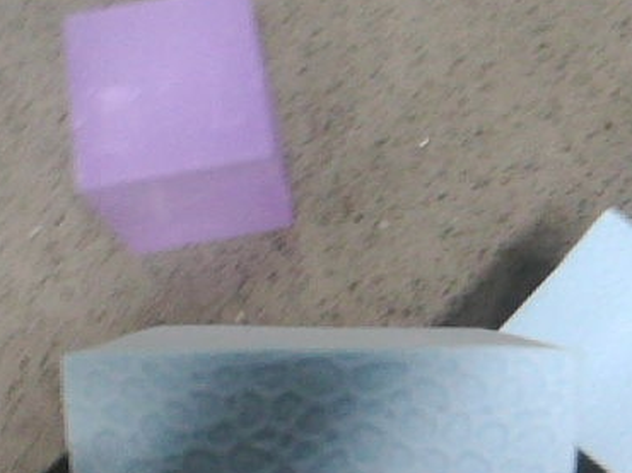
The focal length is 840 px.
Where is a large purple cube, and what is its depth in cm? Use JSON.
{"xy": [176, 144], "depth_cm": 24.8}
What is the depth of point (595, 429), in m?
0.209
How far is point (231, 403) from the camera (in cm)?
9.3
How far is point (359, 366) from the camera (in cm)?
9.3
